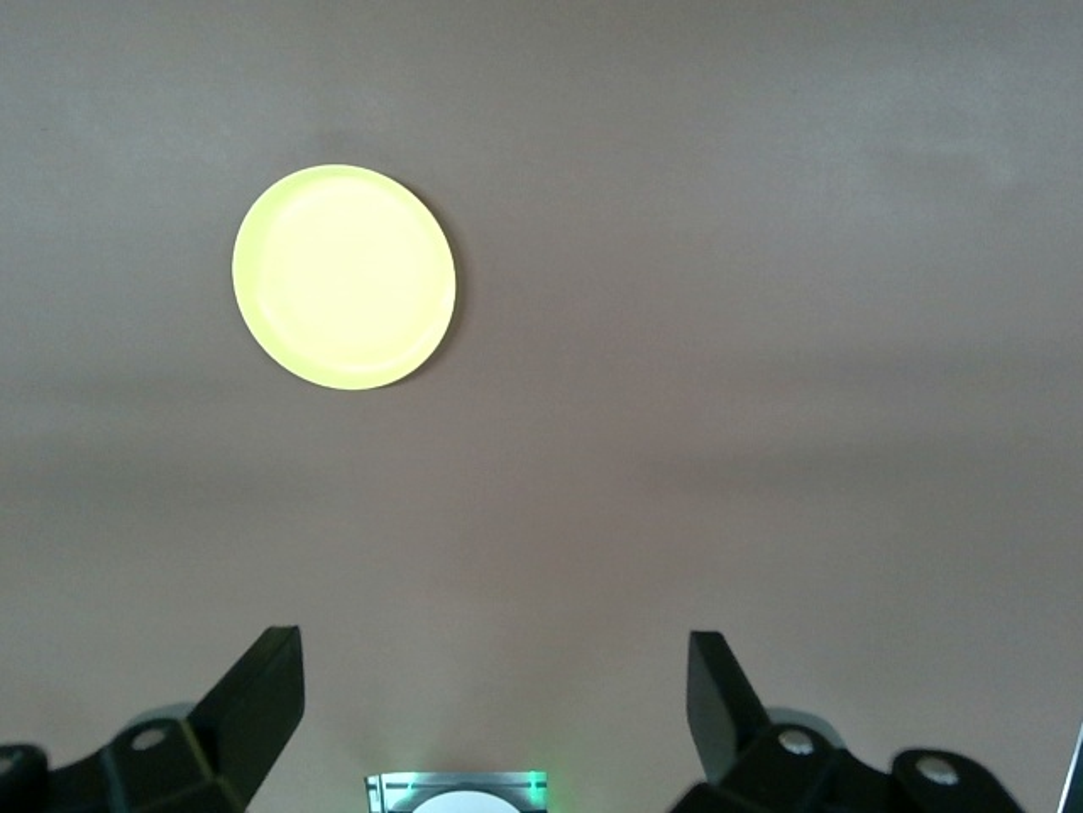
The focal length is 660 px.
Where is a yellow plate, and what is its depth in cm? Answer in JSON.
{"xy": [344, 266], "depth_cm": 55.6}
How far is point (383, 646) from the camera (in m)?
0.660
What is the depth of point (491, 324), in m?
0.572
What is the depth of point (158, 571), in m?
0.635
